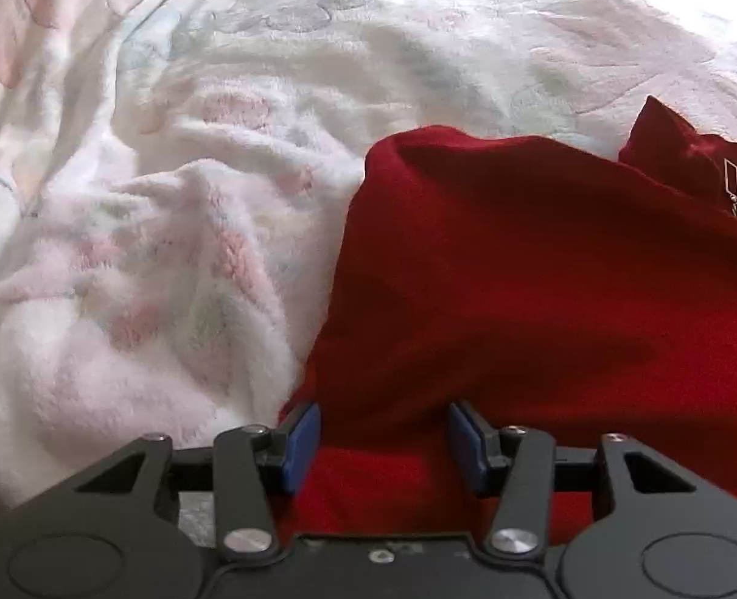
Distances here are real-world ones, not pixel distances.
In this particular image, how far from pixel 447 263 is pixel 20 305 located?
0.20m

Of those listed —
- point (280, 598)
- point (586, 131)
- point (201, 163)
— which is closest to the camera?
point (280, 598)

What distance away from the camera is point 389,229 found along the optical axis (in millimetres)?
189

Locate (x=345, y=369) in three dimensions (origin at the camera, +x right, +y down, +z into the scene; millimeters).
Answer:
(-8, 25, 160)

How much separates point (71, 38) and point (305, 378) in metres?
0.50

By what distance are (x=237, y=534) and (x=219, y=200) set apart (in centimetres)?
16.7

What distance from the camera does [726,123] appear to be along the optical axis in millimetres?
303

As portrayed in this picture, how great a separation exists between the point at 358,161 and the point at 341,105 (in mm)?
74

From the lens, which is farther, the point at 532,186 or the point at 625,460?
the point at 532,186

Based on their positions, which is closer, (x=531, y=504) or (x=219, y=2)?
(x=531, y=504)

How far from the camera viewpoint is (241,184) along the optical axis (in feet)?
0.70

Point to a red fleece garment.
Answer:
[555,301]

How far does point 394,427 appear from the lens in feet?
0.46

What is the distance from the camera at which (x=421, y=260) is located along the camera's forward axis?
0.18m

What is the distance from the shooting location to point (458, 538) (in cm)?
6.3

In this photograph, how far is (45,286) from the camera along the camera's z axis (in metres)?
0.18

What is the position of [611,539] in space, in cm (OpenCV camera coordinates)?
(3.7, 3.6, 5.5)

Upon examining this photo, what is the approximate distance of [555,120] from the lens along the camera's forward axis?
301mm
